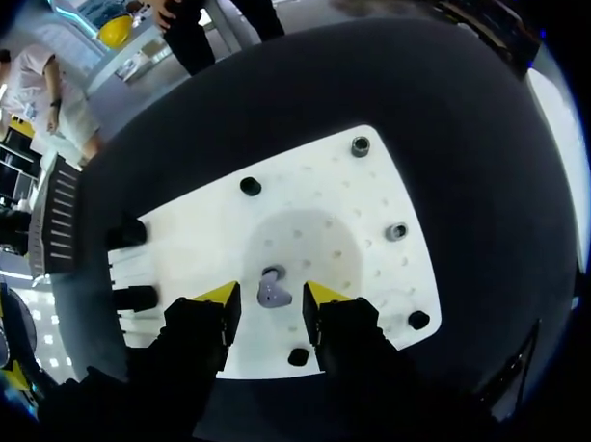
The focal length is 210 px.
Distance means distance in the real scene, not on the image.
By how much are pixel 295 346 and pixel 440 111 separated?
22.2cm

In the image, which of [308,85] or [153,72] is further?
[153,72]

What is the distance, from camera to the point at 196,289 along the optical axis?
13.6cm

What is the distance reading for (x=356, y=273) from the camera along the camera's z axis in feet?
0.388

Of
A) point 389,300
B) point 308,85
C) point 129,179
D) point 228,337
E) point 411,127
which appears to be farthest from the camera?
point 129,179

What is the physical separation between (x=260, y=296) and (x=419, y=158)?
0.142 meters

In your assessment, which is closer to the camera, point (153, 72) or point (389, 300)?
point (389, 300)

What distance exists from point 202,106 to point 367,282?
0.221 m

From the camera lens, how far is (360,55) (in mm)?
153

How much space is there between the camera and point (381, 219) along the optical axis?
12.1cm

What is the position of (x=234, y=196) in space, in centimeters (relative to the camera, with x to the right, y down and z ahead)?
(-4.4, -1.7, 14.3)

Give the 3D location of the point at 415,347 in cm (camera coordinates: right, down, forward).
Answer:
(8.6, 9.0, 10.5)

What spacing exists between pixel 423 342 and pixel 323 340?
9.4cm

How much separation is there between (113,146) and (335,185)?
1.090 feet

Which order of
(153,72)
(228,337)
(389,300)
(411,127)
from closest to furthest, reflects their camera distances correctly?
(228,337) < (389,300) < (411,127) < (153,72)

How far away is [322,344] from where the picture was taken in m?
0.073

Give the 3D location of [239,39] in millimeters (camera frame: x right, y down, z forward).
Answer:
(-234, -812, 617)

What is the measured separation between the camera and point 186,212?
0.149 m

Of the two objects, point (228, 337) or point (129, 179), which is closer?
point (228, 337)

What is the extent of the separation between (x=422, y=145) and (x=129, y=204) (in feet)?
0.952

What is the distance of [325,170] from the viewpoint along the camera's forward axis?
13.4cm

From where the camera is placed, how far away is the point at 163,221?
0.501 ft

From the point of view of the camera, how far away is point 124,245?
0.142m
